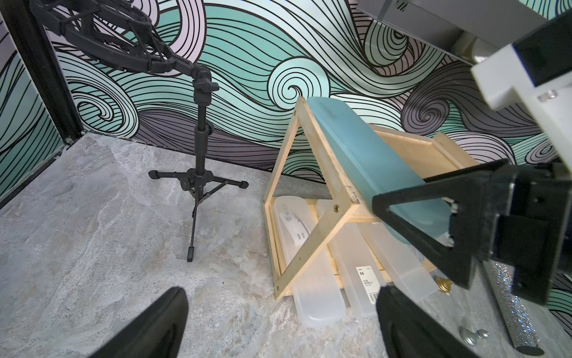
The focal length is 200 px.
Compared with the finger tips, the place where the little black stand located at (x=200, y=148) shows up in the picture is higher.
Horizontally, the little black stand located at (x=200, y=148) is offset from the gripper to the left.
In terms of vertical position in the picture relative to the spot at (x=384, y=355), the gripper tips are further up.
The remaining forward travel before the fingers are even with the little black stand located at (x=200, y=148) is 224 mm.
